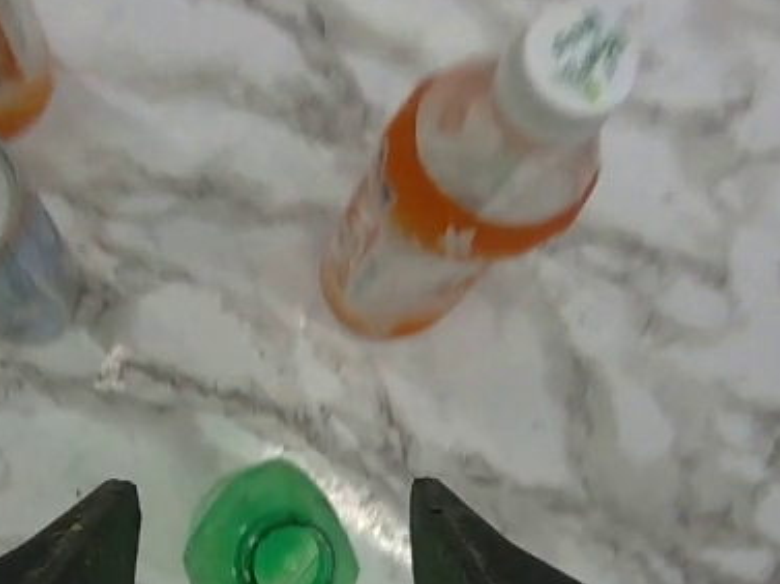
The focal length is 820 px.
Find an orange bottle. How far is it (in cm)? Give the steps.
Position in the image: (487, 168)
Opposite edges: (418, 86), (532, 247)
Apparent span = sqrt((532 - 418)^2 + (247 - 86)^2) = 197 px
Real span: about 5.8 cm
Depth = focal length * real span / apparent span = 820 * 5.8 / 197 = 24.1 cm
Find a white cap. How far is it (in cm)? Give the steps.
Position in the image: (563, 75)
Opposite edges: (525, 31), (609, 114)
Apparent span = sqrt((609 - 525)^2 + (114 - 31)^2) = 118 px
Real span: about 2.8 cm
Depth = focal length * real span / apparent span = 820 * 2.8 / 118 = 19.5 cm
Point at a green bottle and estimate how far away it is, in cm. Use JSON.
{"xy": [270, 556], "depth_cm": 23.6}
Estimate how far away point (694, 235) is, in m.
0.431
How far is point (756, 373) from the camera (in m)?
0.426
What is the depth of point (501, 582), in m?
0.093
